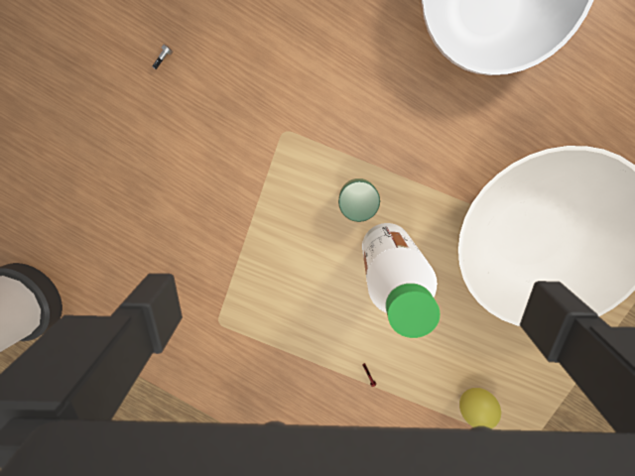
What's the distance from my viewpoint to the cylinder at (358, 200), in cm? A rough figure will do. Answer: Around 30 cm.
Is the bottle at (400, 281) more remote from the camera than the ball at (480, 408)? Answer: no
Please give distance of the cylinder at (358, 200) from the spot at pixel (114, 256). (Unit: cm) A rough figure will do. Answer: They're about 27 cm apart.
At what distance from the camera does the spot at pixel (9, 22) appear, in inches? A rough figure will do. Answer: About 12 in from the camera.
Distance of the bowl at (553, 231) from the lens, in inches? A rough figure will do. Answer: The depth is 12 in.
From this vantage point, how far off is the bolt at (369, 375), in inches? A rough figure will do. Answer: 14 in, roughly.
